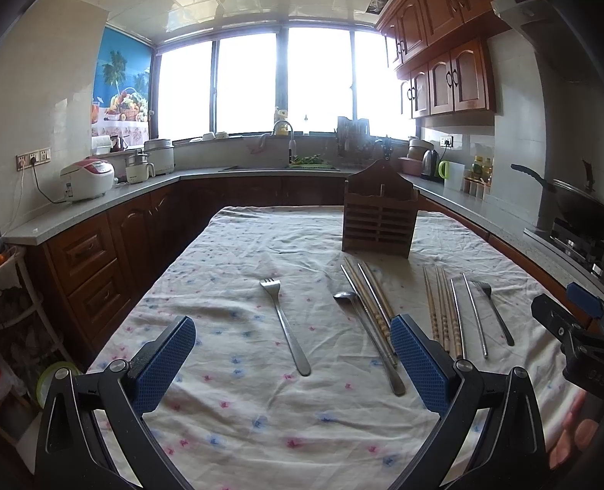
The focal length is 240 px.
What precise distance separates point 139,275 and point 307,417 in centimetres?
121.8

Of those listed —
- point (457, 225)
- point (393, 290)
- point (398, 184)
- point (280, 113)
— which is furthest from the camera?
point (280, 113)

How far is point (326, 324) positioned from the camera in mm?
272

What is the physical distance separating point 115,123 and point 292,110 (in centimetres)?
157.0

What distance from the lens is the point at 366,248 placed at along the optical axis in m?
0.46

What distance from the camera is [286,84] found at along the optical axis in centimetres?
179.7

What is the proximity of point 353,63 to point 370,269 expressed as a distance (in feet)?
7.21

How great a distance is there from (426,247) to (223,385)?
492 millimetres

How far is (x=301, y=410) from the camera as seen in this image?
0.16 metres

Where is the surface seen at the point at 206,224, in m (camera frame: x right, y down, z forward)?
(-0.658, -0.142, 1.537)

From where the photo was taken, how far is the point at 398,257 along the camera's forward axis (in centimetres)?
44.9

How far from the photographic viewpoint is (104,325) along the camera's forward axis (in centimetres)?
71.3

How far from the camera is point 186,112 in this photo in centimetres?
186.2

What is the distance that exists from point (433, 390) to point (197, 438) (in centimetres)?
17.7

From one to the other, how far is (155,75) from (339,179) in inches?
86.07

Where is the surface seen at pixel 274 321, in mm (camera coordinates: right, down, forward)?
(-33, 92, 274)

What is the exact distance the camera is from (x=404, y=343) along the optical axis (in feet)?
0.31

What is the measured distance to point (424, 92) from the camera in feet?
4.14

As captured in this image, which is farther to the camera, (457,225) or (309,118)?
(309,118)

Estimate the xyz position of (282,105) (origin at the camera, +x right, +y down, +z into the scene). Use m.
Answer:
(-0.161, -1.255, 1.868)

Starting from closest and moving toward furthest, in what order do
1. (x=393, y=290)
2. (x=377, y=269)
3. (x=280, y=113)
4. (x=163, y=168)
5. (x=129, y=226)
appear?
(x=393, y=290), (x=377, y=269), (x=129, y=226), (x=163, y=168), (x=280, y=113)

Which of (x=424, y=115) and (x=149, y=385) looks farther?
(x=424, y=115)

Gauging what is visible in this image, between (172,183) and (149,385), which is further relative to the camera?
(172,183)
